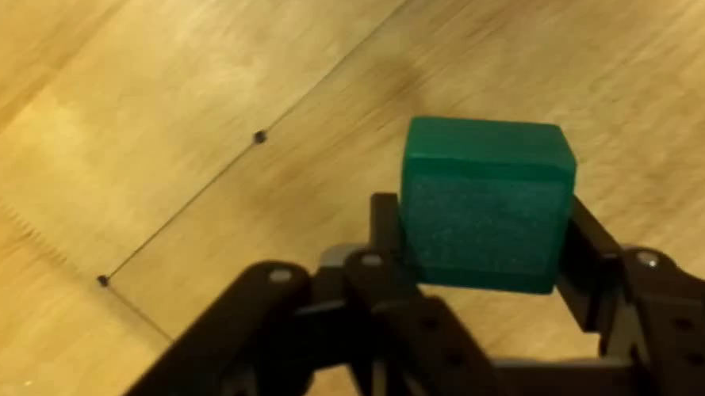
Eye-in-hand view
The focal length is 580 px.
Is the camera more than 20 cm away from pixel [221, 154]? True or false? True
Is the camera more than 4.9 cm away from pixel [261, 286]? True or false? True
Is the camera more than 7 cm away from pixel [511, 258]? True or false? True
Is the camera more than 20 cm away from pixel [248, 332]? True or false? False
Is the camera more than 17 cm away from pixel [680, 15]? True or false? True
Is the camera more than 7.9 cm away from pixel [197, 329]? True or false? True
